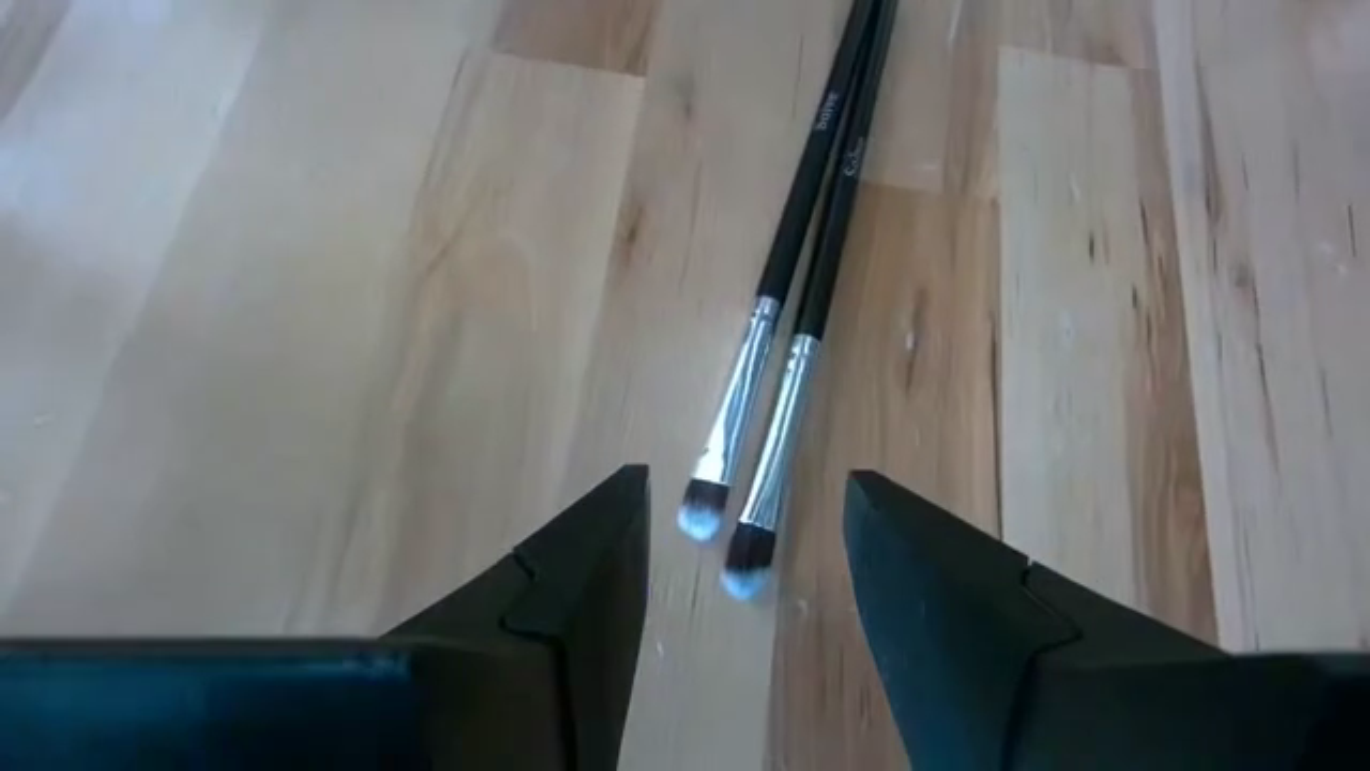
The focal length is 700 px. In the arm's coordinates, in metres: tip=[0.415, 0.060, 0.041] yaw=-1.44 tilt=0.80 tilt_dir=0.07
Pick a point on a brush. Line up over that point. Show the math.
Brush: pixel (758, 523)
Spot straight below the gripper: (736, 543)
Offset right in the image ≈ 0.005 m
Offset up in the image ≈ 0.004 m
Image right, in the arm's axes = (cos(yaw), sin(yaw)) = (cos(-1.44), sin(-1.44)) = (0.130, -0.991)
Image up, in the arm's axes = (-sin(yaw), cos(yaw)) = (0.991, 0.130)
Move = offset right × image right + offset up × image up = 0.005 × (0.130, -0.991) + 0.004 × (0.991, 0.130) = (0.005, -0.004) m
Goal = tip + move = (0.415, 0.060) + (0.005, -0.004) = (0.420, 0.056) m
Distance to move = √(0.005² + (-0.004)²) = 0.006 m
Lined up already (within 0.02 m)? 0.006 < 0.02, so yes
